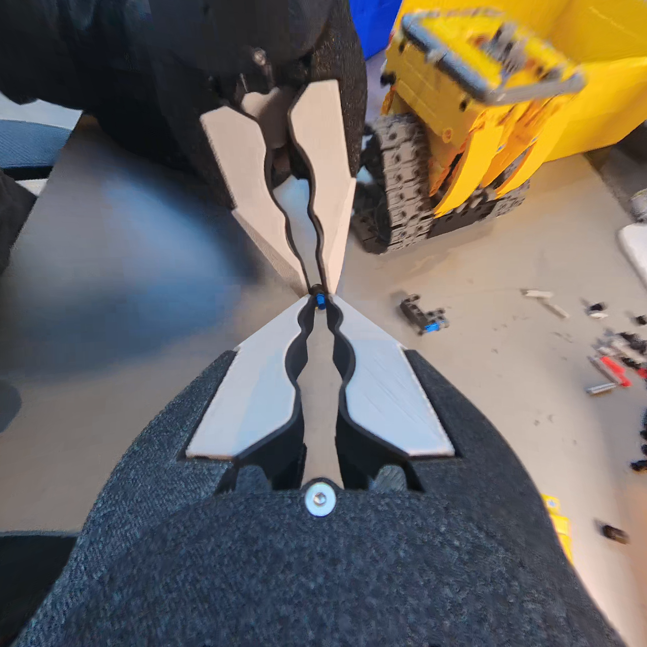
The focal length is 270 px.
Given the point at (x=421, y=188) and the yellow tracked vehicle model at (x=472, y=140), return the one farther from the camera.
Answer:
The point at (x=421, y=188).
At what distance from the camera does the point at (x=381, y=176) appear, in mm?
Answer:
208 millimeters.
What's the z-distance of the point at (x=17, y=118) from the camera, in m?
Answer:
0.359 meters.
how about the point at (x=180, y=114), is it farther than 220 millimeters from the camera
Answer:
Nope.
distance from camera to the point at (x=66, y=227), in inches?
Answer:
8.0 inches.
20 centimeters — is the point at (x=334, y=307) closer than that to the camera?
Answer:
Yep.
